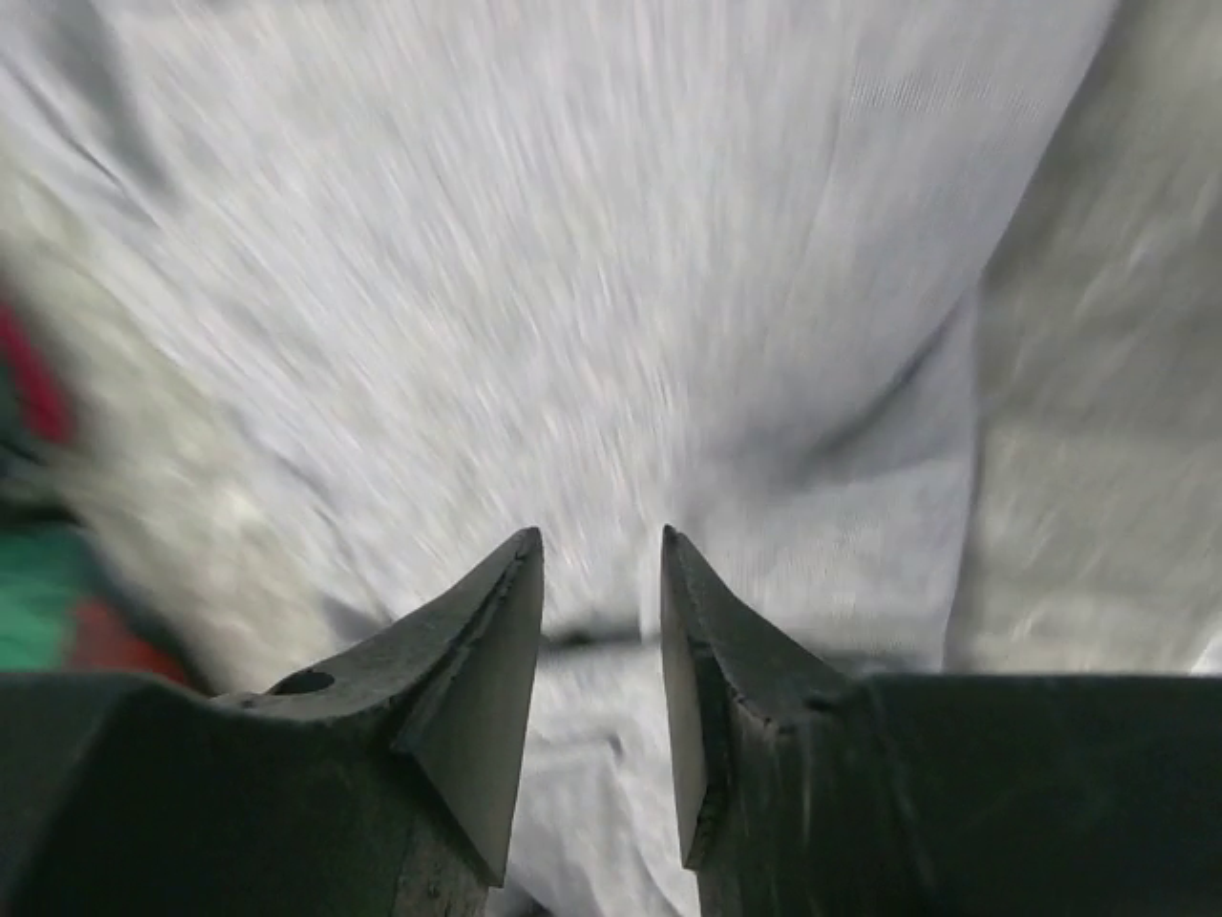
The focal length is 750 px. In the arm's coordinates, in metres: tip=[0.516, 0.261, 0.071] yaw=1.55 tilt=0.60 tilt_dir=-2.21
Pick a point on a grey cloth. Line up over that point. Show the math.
Grey cloth: at (600, 272)
Where the gripper would land: (701, 441)
Error right in the image ≈ -0.028 m
Error up in the image ≈ 0.038 m
Image right, in the arm's axes = (cos(yaw), sin(yaw)) = (cos(1.55), sin(1.55)) = (0.021, 1.000)
Image up, in the arm's axes = (-sin(yaw), cos(yaw)) = (-1.000, 0.021)
Move = error right × image right + error up × image up = -0.028 × (0.021, 1.000) + 0.038 × (-1.000, 0.021) = (-0.039, -0.027) m
Goal = tip + move = (0.516, 0.261) + (-0.039, -0.027) = (0.477, 0.234) m
Length of the move = √((-0.039)² + (-0.027)²) = 0.047 m
Lined up before the move (within 0.02 m)? 0.047 ≥ 0.02, so no
